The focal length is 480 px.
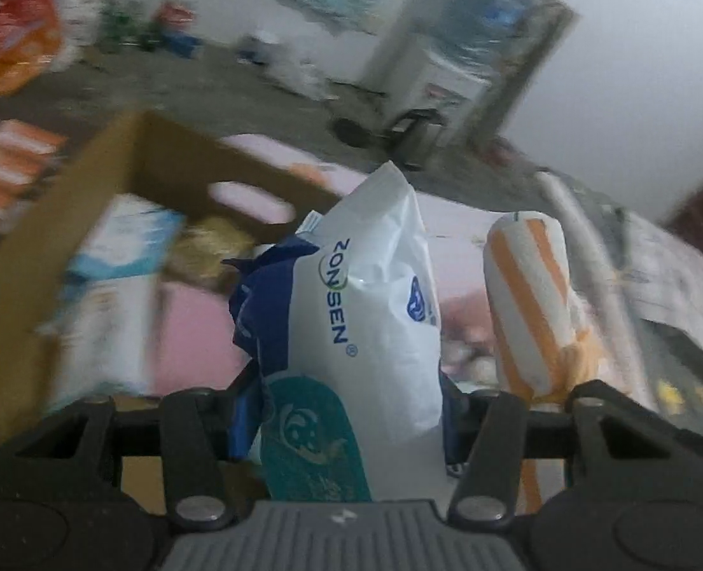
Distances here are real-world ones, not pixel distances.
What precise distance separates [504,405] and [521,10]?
1.878m

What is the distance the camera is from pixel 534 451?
87 mm

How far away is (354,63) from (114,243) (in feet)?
5.896

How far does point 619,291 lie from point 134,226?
704 mm

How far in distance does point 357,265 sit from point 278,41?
1.916 meters

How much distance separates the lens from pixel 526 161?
7.351ft

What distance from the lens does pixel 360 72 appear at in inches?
76.99

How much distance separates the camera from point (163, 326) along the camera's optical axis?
1.195 feet

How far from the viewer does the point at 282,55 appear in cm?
169.3

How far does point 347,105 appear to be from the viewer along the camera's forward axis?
72.81 inches

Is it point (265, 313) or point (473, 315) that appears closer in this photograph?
point (265, 313)

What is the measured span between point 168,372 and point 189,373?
0.056 feet

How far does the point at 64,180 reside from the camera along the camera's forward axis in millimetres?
313

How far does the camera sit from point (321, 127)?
5.446ft

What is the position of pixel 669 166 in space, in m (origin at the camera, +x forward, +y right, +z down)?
(2.384, 1.973, -0.697)

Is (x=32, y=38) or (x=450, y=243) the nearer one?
(x=450, y=243)

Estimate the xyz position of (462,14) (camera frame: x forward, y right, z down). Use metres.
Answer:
(1.583, 0.435, -1.041)

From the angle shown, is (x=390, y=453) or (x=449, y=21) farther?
(x=449, y=21)

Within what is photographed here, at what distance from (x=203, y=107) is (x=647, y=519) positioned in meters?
1.608

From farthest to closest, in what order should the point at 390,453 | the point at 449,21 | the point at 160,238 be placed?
the point at 449,21 > the point at 160,238 > the point at 390,453

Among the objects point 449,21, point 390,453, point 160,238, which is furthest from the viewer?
point 449,21

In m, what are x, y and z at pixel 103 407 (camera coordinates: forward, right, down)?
(0.086, -0.051, 0.026)

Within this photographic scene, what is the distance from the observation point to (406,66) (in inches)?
72.33
